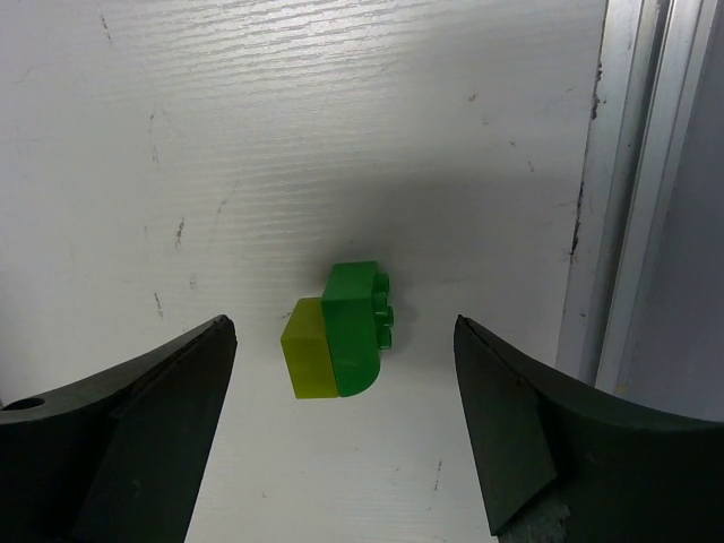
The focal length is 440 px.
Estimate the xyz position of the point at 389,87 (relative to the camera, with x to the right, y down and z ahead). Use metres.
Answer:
(0.010, -0.068, 0.157)

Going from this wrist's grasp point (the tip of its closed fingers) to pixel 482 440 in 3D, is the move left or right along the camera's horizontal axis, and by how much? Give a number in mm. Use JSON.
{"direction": "right", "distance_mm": 37}

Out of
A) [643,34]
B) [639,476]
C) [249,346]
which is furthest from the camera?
[249,346]

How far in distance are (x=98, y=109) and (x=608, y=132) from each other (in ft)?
0.637

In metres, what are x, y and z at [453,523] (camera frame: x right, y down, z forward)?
(0.055, 0.149, 0.267)

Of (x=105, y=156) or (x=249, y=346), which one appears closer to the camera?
(x=105, y=156)

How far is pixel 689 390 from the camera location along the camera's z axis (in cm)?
19.7

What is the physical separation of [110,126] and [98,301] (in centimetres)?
8.9

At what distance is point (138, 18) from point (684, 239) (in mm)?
223

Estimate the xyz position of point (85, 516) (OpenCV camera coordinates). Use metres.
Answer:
(-0.046, 0.039, 0.072)

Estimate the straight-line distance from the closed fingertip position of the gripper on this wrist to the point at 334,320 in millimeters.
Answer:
20

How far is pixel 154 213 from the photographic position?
192 mm

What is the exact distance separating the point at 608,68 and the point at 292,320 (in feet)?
0.488

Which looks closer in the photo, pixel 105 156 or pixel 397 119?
pixel 397 119

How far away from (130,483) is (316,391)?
106mm

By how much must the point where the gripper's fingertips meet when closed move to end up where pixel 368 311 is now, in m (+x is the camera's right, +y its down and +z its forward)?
(0.009, -0.004, 0.016)

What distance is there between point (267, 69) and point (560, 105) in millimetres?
105

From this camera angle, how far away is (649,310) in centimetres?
19.1

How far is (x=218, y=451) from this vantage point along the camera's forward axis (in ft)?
0.856

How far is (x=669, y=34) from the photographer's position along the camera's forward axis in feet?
0.473

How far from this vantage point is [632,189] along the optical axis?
0.558 ft

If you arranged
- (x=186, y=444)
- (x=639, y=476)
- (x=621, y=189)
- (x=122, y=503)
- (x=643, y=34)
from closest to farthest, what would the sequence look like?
(x=639, y=476), (x=122, y=503), (x=186, y=444), (x=643, y=34), (x=621, y=189)

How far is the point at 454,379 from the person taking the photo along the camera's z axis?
21.5cm

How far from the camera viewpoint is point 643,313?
0.193m

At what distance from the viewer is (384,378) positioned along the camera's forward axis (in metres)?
0.220

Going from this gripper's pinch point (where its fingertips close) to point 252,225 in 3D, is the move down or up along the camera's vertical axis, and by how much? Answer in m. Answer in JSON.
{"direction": "up", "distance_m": 0.039}

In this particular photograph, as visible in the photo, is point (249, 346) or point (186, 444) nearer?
point (186, 444)
